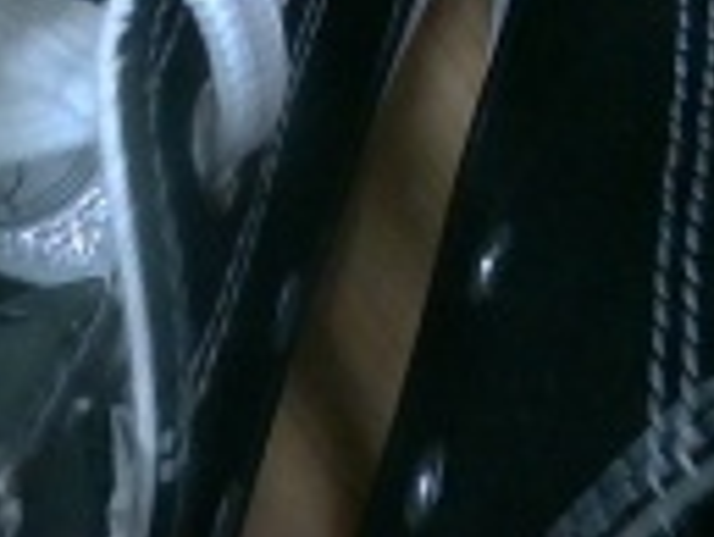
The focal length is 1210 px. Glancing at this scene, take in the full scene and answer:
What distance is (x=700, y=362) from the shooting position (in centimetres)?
9.3

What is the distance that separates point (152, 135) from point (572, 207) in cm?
4.7

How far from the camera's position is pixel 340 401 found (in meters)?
0.161

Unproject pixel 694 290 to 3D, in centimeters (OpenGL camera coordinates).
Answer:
(2.7, -0.2, -9.9)

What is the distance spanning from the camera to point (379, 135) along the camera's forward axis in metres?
0.169

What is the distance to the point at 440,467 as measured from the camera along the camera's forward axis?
0.358ft

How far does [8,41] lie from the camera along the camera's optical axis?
101 millimetres

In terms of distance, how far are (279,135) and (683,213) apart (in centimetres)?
3.5

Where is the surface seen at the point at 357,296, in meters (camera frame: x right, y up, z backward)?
(0.000, -0.004, -0.164)

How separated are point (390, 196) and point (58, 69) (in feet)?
0.234

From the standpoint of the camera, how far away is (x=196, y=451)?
3.44 inches

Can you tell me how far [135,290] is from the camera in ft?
0.257

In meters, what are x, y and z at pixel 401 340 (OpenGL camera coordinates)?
(0.006, -0.010, -0.163)

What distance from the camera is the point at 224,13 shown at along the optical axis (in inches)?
3.26

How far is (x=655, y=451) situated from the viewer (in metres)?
0.094
